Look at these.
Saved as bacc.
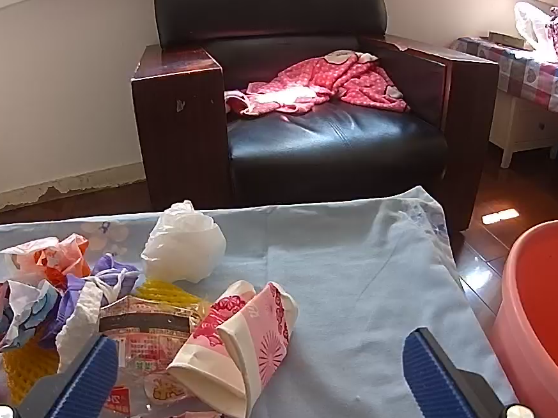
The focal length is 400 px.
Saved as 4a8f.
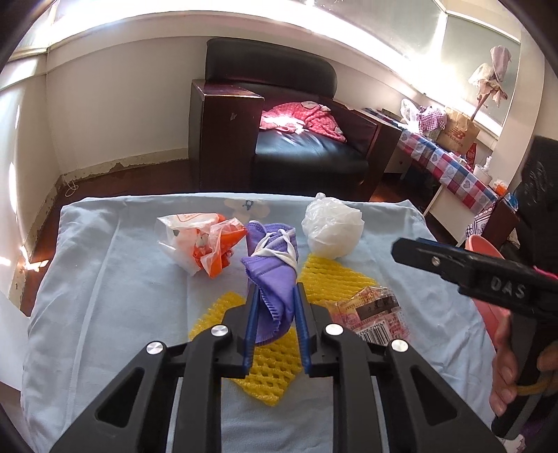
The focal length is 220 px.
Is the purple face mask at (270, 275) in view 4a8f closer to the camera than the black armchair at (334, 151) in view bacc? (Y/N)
Y
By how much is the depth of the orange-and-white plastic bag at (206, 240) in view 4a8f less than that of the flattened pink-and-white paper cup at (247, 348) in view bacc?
1.2 in
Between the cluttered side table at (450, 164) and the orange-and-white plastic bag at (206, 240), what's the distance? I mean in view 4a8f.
61.2 in
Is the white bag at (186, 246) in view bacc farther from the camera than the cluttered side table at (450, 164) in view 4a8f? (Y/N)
N
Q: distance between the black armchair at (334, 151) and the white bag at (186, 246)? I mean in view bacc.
25.5 in
